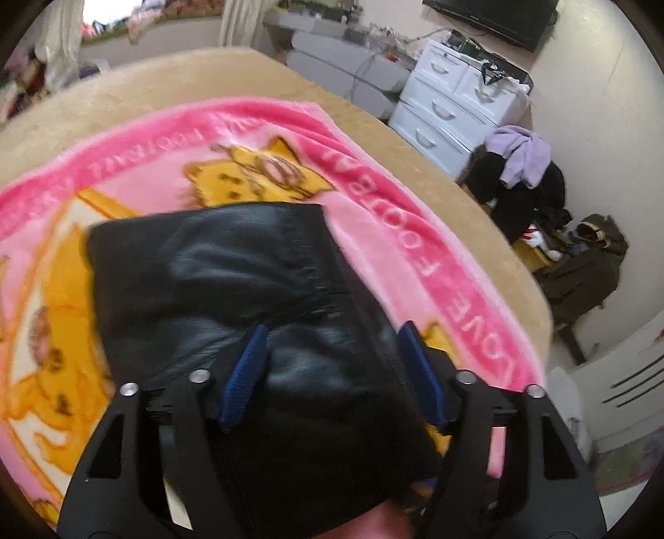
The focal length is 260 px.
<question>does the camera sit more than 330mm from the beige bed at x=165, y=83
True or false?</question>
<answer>True.</answer>
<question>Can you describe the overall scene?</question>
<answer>A two-fingered black gripper is over a dark, shiny folded item lying on a pink cloth with yellow cartoon characters. The cloth is spread on a rounded beige surface in a room. White drawers, a dark screen on the wall and a pile of clothes are in the background.</answer>
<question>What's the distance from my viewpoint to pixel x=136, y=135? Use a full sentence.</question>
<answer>Seen from the camera, pixel x=136, y=135 lies at a depth of 347mm.</answer>
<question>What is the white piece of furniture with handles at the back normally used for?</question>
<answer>It is a set of drawers, normally used for storing clothes and other belongings.</answer>
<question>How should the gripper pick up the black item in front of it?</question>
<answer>Pinch a fold gently and lift slowly.</answer>
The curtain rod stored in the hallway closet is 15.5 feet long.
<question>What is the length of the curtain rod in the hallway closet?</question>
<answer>The curtain rod is 15.5 feet long.</answer>
